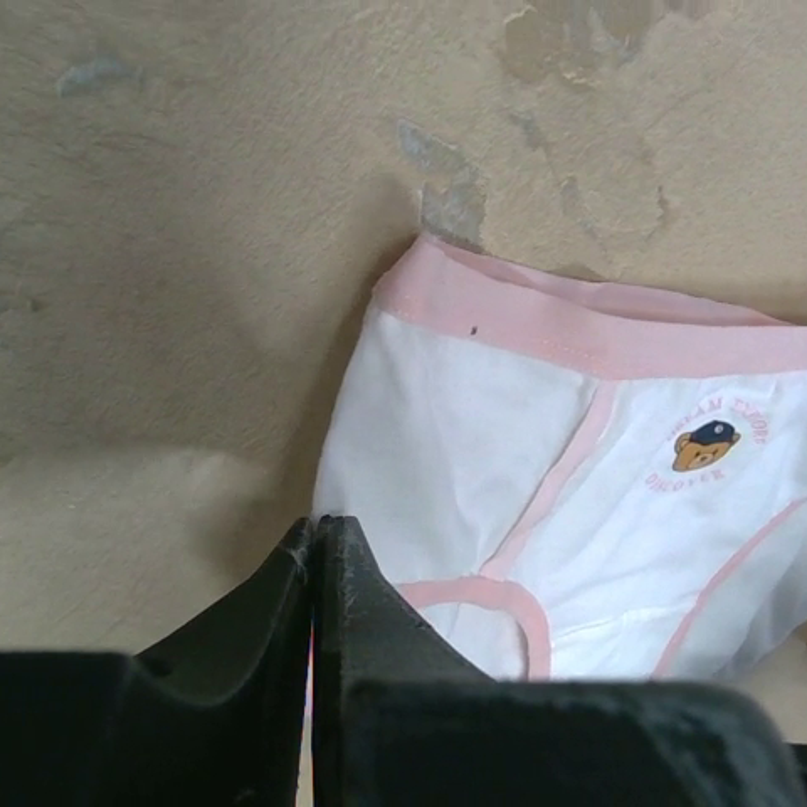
**Question:** To look directly at the underwear seen at <627, 463>, should a person facing the camera head-on turn left or right?
**Answer:** Left

**Question:** If the photo were flipped upside down, which of the pink waistband seen at <617, 332> or the underwear seen at <627, 463> would end up nearer the top edge?
**Answer:** The underwear

**Question:** If the pink waistband seen at <617, 332> were knocked straight sideways toward the farther of the photo's left and right edges, which edge would it head for, left or right?
**Answer:** Left

